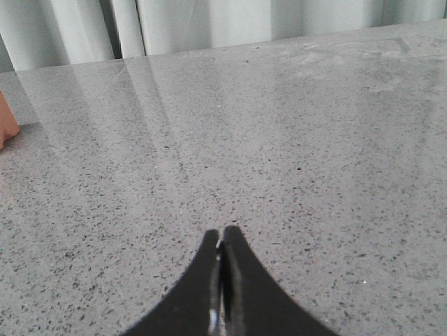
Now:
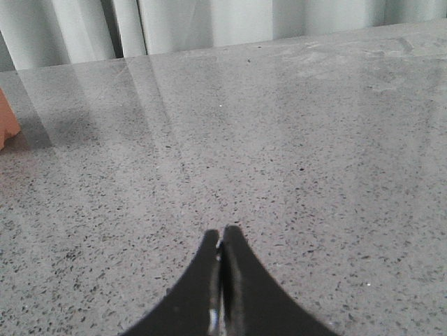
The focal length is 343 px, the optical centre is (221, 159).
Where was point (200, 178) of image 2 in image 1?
[199, 178]
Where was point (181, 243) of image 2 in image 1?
[179, 242]
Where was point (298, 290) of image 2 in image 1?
[295, 288]
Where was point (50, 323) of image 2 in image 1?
[50, 322]
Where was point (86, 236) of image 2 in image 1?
[85, 236]
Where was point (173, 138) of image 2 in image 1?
[172, 139]
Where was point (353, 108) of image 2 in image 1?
[350, 108]
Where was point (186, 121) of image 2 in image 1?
[184, 121]
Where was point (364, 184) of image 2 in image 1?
[361, 183]
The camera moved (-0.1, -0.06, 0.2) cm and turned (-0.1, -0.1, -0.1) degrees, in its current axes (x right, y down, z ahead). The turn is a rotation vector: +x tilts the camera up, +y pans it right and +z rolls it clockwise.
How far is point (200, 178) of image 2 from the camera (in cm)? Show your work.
Same point in image 1: (199, 178)
Lens distortion: small
Without the rotation = (199, 178) rotated by (0.1, 0.1, 0.1) degrees = (200, 177)
Disparity in y = 177 - 178 = -1 px, too small to triangulate
Depth by eye: about 26.9 cm
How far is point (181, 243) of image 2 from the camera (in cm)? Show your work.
Same point in image 1: (179, 242)
Lens distortion: small
Without the rotation = (179, 242) rotated by (0.1, 0.1, 0.1) degrees = (179, 241)
Disparity in x = 179 - 181 = -2 px, too small to triangulate
Depth by eye: about 21.2 cm
